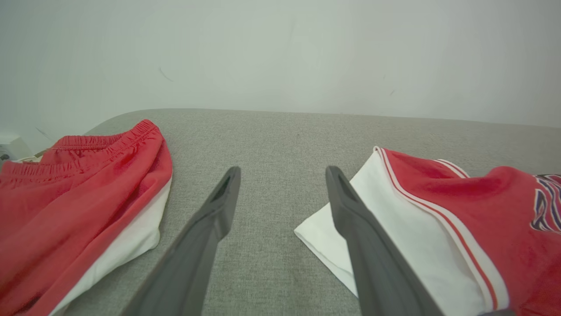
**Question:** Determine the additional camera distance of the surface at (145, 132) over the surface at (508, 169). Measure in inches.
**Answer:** 3.3 inches.

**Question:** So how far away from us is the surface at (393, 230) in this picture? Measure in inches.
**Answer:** 7.1 inches.

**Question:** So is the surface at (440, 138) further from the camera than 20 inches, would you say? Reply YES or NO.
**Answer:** NO.

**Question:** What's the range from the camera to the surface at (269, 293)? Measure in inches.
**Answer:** 5.9 inches.

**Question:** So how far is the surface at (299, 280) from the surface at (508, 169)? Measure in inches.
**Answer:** 8.4 inches.

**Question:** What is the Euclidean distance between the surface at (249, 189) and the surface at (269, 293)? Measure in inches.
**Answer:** 3.9 inches.

